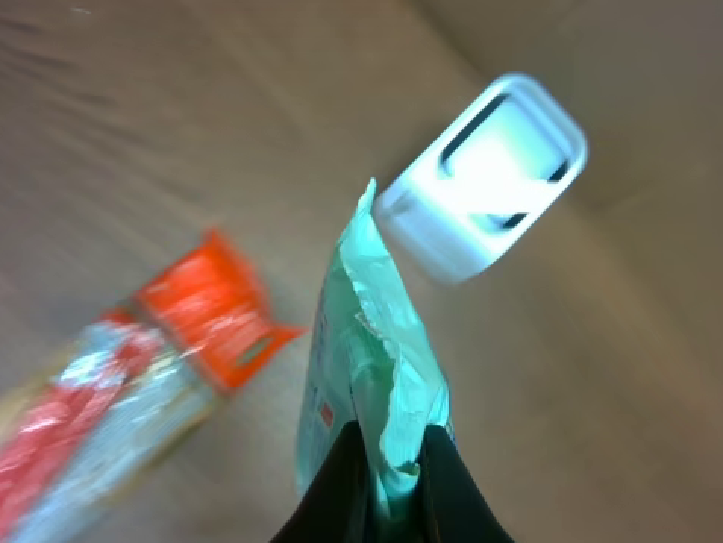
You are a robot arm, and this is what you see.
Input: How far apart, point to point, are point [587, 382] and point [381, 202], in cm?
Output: about 23.1 cm
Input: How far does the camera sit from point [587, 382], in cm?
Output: about 40.2 cm
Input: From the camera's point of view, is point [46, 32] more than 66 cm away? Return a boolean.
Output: false
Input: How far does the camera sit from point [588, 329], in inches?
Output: about 16.2 in
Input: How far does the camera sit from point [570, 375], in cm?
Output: about 39.8 cm
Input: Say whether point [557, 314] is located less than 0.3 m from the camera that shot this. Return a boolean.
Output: false
